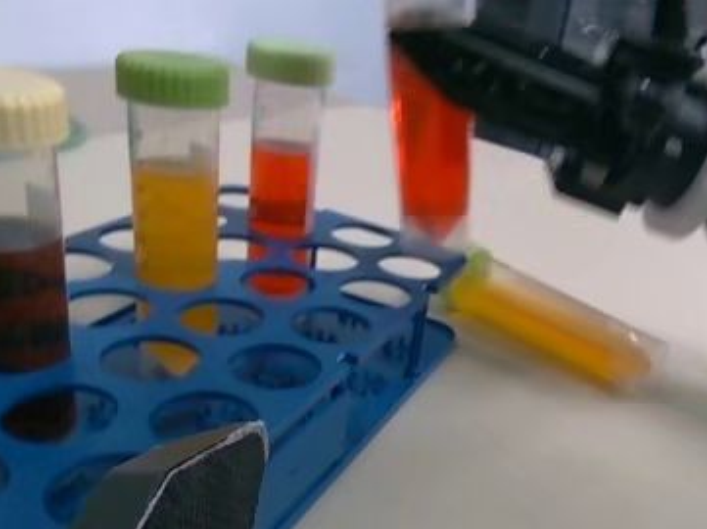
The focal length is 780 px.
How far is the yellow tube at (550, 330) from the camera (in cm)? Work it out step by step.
Physical size ≈ 3.2 cm
Edge pixels: (538, 355), (569, 296)
Size in the image = √((569 − 538)² + (355 − 296)²) = 67 px
Distance from the camera = focal length × physical size ÷ size in the image = 780 × 3.2 ÷ 67 = 37.3 cm
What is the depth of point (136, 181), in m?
0.26
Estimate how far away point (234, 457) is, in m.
0.09
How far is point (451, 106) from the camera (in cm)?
27.9
